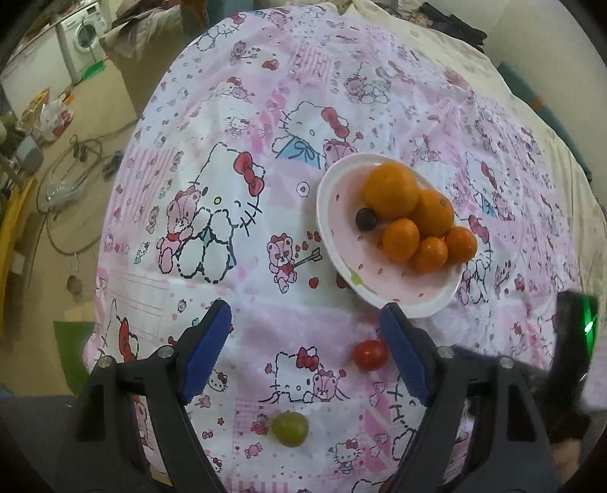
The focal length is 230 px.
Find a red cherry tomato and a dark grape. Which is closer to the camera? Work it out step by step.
Red cherry tomato: pixel (371, 355), depth: about 18.1 cm
Dark grape: pixel (366, 219), depth: about 23.8 cm
Comparison: 18.1 < 23.8
Answer: red cherry tomato
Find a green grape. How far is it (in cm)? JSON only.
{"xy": [290, 429], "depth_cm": 13.7}
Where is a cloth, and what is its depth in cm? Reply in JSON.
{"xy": [228, 114], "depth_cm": 23.6}
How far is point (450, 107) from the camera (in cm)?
38.7
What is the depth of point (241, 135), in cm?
22.7
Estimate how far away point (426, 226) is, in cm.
23.5
